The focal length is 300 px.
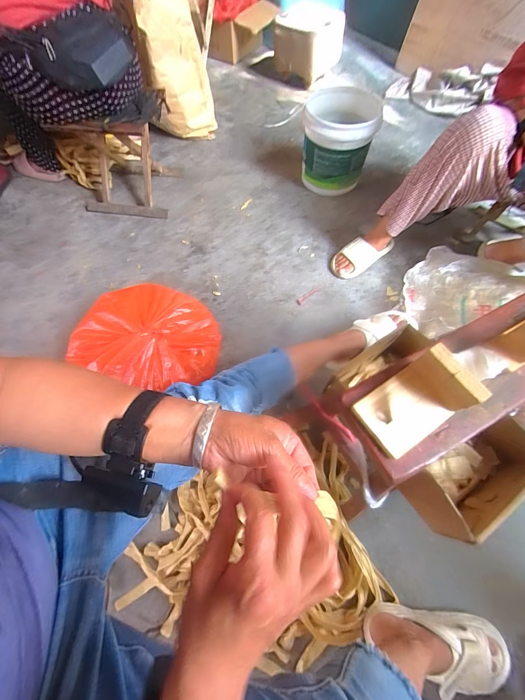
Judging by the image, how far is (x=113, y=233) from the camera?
1145 millimetres

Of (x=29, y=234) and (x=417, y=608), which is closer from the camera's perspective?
(x=417, y=608)

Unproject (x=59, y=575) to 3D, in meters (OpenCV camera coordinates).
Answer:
(-0.206, 0.227, 0.312)

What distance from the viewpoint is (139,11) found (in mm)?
997

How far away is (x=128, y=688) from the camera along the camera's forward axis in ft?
0.988

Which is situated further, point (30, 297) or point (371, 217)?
point (371, 217)

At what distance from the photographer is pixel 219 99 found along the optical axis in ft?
5.271

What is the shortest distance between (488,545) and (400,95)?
2186 mm

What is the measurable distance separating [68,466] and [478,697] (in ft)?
2.715

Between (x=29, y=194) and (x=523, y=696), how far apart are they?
2029mm

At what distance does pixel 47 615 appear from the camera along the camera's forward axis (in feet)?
0.937

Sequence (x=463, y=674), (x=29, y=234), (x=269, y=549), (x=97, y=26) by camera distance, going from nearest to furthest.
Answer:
(x=269, y=549) < (x=463, y=674) < (x=97, y=26) < (x=29, y=234)

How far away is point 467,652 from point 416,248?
108.2 cm

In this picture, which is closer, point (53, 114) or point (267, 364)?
point (267, 364)

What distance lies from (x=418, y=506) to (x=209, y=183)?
1310mm

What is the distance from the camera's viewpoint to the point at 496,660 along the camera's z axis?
58.2 centimetres

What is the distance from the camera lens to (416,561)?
68.3cm

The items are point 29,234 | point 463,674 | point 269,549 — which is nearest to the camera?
point 269,549

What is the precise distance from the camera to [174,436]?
0.908 feet

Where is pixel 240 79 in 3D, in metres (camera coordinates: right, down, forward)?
(-0.125, -1.517, 1.661)

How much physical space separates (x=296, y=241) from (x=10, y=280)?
1025 mm

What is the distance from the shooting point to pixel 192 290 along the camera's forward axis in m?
1.016

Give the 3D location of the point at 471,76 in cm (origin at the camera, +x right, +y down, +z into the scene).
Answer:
(107.7, -141.7, 155.1)
